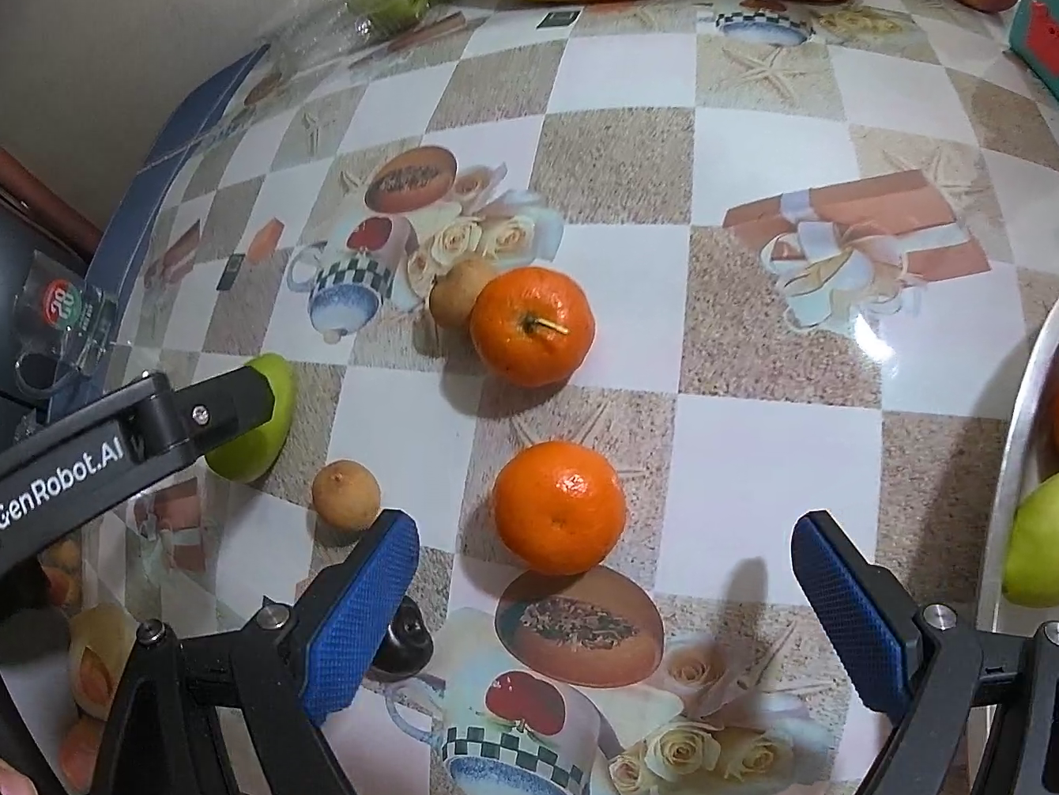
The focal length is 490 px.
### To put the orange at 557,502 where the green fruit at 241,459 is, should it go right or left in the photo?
left

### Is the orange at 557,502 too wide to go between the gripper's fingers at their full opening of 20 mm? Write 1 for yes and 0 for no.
1

